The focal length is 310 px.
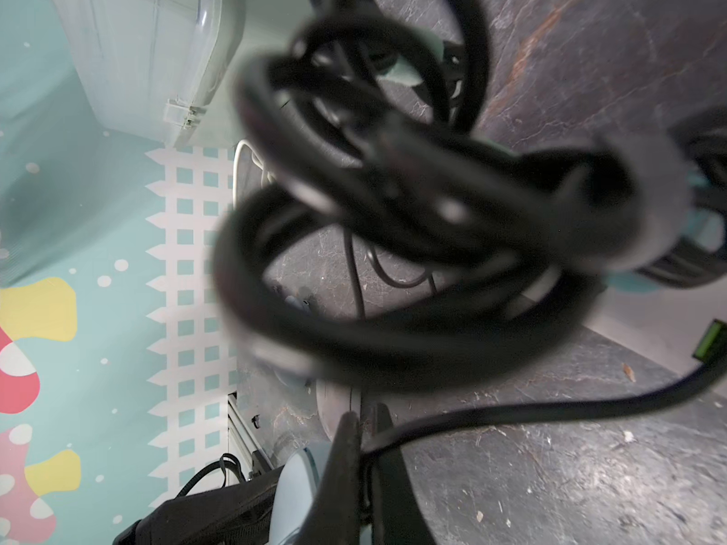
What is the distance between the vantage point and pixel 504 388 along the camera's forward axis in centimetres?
17.4

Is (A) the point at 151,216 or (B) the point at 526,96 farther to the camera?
(A) the point at 151,216

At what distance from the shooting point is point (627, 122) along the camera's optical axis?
12.6 cm

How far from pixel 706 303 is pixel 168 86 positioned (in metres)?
0.45

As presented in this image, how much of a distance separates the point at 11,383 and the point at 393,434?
2.435ft

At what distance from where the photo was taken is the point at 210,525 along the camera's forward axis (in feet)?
0.54

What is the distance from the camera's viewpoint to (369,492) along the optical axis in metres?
0.07

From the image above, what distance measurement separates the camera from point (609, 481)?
0.14 metres

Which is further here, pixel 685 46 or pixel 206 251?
pixel 206 251

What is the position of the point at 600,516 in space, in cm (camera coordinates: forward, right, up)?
(14.0, 10.6, -10.2)

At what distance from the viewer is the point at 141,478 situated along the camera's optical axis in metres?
0.62

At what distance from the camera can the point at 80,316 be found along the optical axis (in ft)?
1.81

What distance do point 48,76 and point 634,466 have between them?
33.65 inches

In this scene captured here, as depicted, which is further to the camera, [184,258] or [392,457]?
[184,258]

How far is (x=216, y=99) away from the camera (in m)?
0.36

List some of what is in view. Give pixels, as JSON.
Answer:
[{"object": "black cable", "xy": [451, 417]}]

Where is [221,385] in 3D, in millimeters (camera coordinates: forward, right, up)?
(702, -325, -240)

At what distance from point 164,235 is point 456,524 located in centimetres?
66.9
